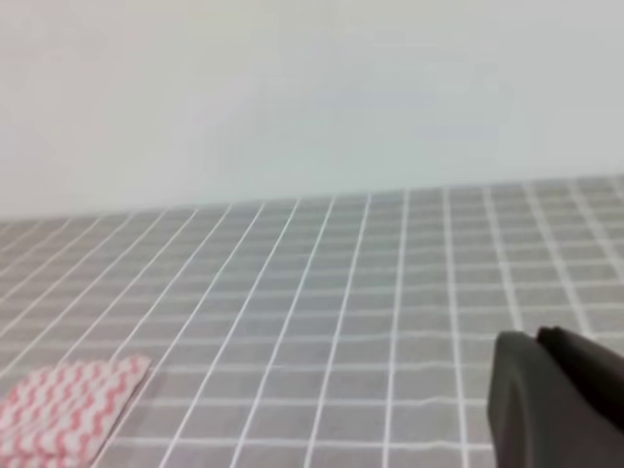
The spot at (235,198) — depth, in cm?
Depth: 76.8 cm.

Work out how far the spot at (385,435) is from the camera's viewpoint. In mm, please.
372 mm from the camera.

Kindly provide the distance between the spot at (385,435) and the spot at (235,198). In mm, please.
approx 458 mm

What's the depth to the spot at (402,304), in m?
The camera is 0.507 m from the spot at (402,304).

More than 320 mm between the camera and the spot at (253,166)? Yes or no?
Yes

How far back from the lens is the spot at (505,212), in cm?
Somewhere near 65.0 cm.

